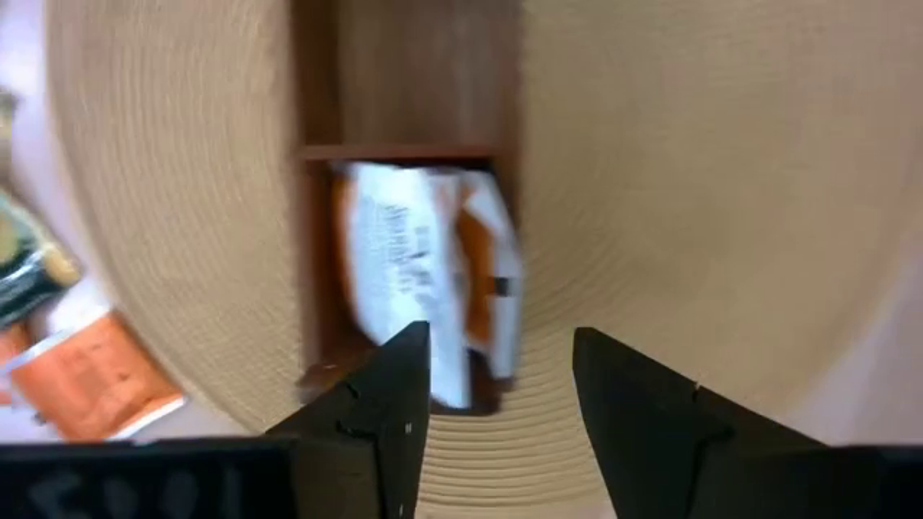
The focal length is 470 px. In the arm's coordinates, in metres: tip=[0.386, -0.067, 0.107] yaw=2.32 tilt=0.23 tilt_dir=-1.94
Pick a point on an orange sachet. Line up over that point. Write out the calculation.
Orange sachet: pixel (418, 281)
Spot straight below the gripper: (510, 312)
Offset right in the picture ~ -0.025 m
Offset up in the picture ~ 0.011 m
Picture right, in the arm's axes = (cos(yaw), sin(yaw)) = (cos(2.32), sin(2.32)) = (-0.681, 0.732)
Picture up, in the arm's axes = (-sin(yaw), cos(yaw)) = (-0.732, -0.681)
Move = offset right * picture right + offset up * picture up = -0.025 * (-0.681, 0.732) + 0.011 * (-0.732, -0.681) = (0.009, -0.026) m
New position = tip + move = (0.386, -0.067) + (0.009, -0.026) = (0.395, -0.093) m
Distance to move = sqrt(0.009**2 + (-0.026)**2) = 0.028 m
Already lined up (within 0.02 m)? 0.028 >= 0.02, so no
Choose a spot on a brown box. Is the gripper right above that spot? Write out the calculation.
Brown box: pixel (408, 80)
Spot straight below the gripper: (510, 312)
Offset right in the picture ~ -0.043 m
Offset up in the picture ~ 0.082 m
Picture right, in the arm's axes = (cos(yaw), sin(yaw)) = (cos(2.32), sin(2.32)) = (-0.681, 0.732)
Picture up, in the arm's axes = (-sin(yaw), cos(yaw)) = (-0.732, -0.681)
Move = offset right * picture right + offset up * picture up = -0.043 * (-0.681, 0.732) + 0.082 * (-0.732, -0.681) = (-0.031, -0.087) m
New position = tip + move = (0.386, -0.067) + (-0.031, -0.087) = (0.355, -0.154) m
Distance to move = sqrt((-0.031)**2 + (-0.087)**2) = 0.092 m
Lined up (within 0.02 m)? 0.092 >= 0.02, so no
